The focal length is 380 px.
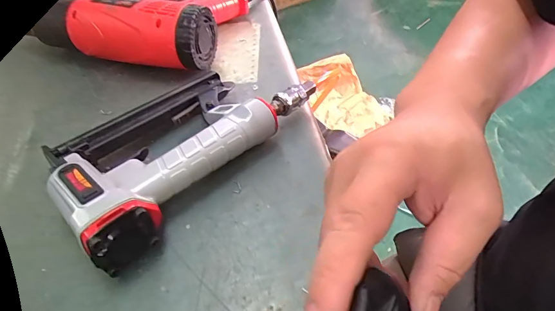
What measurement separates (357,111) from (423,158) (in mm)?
1373

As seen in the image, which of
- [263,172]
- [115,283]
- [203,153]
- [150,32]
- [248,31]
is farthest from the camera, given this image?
[248,31]

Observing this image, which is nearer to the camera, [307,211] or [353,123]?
[307,211]

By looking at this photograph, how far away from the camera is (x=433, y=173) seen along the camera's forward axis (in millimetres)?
182

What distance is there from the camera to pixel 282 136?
0.37 m

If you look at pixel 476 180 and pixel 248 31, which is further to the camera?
pixel 248 31

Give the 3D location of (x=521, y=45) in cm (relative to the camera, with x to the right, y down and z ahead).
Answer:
(18.2, -8.2, 28.1)

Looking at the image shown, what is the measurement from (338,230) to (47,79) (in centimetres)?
41.5

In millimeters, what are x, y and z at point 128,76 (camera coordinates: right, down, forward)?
(-174, -92, 438)

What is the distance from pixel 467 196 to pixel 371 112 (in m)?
1.39

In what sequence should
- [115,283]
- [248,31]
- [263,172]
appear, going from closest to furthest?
[115,283]
[263,172]
[248,31]

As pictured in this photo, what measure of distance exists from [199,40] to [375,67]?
1.59 m

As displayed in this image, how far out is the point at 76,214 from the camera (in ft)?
0.80

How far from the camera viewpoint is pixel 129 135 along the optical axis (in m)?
0.34

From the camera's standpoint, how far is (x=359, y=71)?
72.35 inches

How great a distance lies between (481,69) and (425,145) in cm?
11.4

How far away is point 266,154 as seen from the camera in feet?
1.15

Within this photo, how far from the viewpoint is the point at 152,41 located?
40.0 centimetres

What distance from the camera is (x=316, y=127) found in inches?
14.58

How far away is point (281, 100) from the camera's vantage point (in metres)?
0.36

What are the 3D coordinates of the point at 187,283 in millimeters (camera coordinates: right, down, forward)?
(-62, 89, 261)

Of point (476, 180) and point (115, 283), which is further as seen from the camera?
point (115, 283)

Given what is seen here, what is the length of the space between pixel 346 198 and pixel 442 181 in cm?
5.2
